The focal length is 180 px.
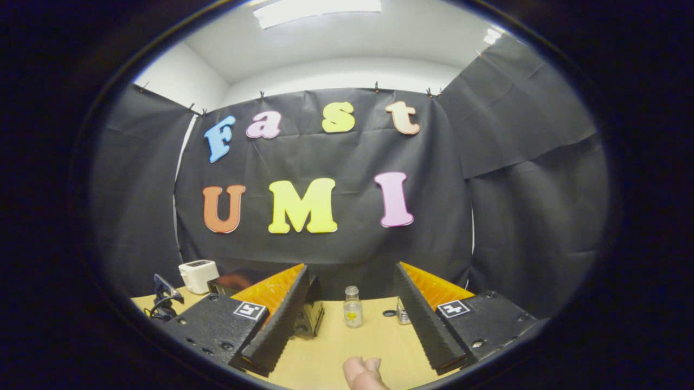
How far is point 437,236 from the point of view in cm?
82.2

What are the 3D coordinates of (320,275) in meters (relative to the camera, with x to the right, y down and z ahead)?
(-0.135, 0.426, 0.773)

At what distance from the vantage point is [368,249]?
0.80m

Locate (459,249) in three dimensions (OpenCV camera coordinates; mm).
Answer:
(621, 322, 787)

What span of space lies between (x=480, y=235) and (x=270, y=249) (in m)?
1.12

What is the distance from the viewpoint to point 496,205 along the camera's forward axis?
0.64 metres

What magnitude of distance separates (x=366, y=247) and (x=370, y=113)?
2.747 feet

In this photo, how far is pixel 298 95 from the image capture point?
0.83m

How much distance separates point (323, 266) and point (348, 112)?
94.4 cm

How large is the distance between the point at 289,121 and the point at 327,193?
0.51 meters

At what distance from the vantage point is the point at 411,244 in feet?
2.69

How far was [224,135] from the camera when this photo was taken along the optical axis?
0.75 metres

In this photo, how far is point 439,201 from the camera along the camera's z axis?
859 mm

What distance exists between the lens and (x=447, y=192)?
0.86m

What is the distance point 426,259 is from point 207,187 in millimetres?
1274

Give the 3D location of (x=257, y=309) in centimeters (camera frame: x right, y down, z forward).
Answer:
(-4.6, 6.4, 6.2)

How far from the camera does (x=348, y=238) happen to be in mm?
811

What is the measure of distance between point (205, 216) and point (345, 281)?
856 mm
